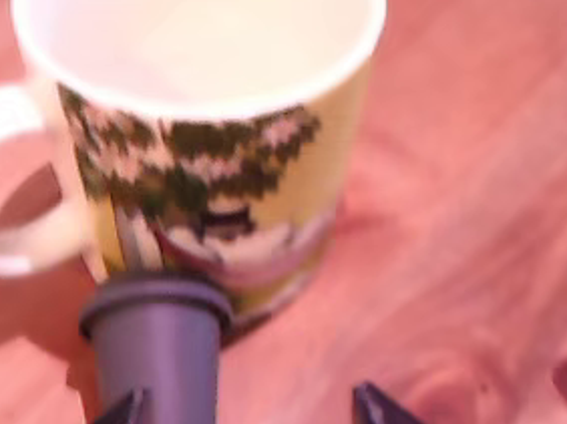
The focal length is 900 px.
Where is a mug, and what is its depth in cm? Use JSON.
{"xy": [200, 25], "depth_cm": 24.8}
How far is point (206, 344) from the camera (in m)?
0.20
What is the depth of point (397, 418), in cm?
11.4
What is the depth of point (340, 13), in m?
0.22
